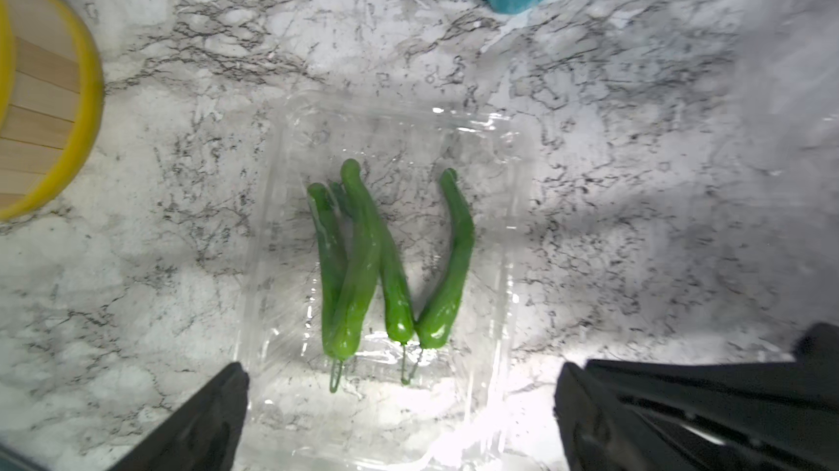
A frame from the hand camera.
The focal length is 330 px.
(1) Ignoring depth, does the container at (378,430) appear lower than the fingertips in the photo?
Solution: Yep.
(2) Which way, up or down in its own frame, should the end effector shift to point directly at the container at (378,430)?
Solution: Move down.
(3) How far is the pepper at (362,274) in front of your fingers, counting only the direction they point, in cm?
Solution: 8.3 cm.
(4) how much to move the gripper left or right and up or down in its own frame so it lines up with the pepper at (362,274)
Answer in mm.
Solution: It's 17 mm left and 34 mm down.
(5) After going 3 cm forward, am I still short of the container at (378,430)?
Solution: Yep.
